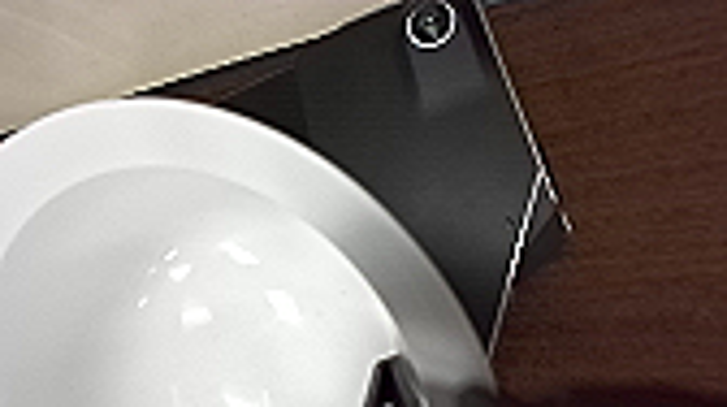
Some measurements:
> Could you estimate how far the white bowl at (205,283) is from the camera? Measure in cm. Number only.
15.4
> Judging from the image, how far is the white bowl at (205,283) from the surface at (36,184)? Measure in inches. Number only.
2.5
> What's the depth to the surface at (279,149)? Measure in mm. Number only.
109
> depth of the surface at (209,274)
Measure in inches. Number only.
6.1
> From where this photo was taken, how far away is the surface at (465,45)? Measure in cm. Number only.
41.5
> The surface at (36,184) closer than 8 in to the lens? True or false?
True
